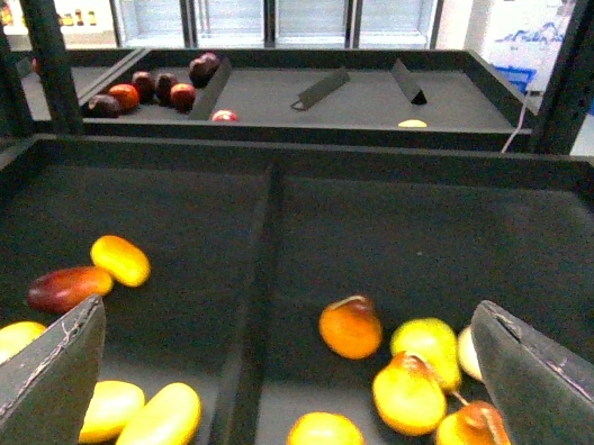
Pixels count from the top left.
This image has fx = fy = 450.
distance left right from fingers to the mango near x=156, y=429?
4.1 inches to the left or so.
Up or down in my own frame, to aim at the mango near x=156, y=429?
Go down to aim at the mango near x=156, y=429.
how far till the fingertips are even with the mango near x=156, y=429
Looks like 8.1 inches.
